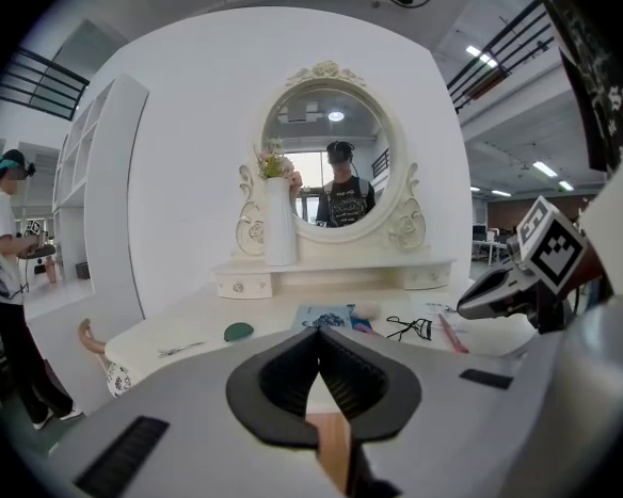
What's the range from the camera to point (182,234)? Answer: About 553 mm from the camera.
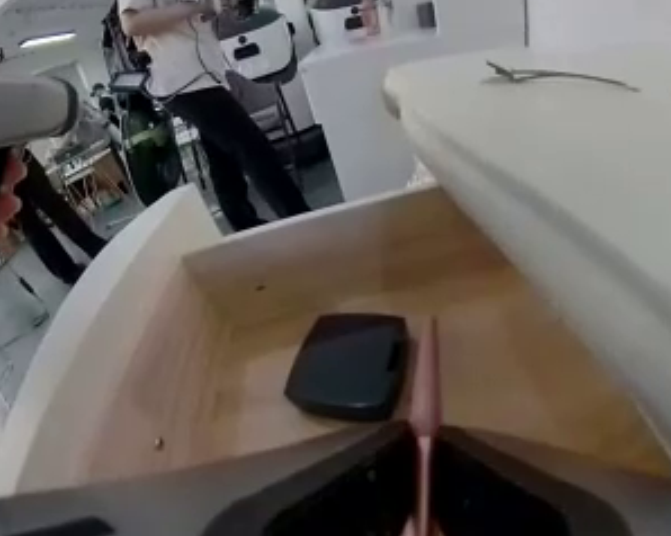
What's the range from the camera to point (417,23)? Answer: About 1216 mm from the camera.
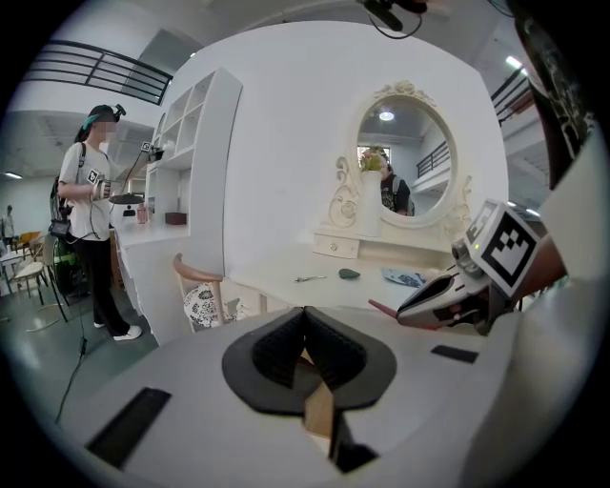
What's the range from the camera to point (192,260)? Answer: About 713 mm from the camera.
